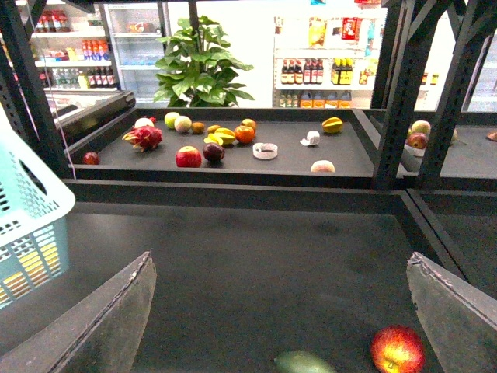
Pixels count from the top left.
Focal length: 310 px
How far to the side of the end effector does the basket seen at 33,233 lie? Reply in plain English.
Answer:
It comes to 0.306 m to the left.
how much further forward from the fingertips to the basket seen at 33,233
Reply in plain English.
Answer:
Still 0.259 m.
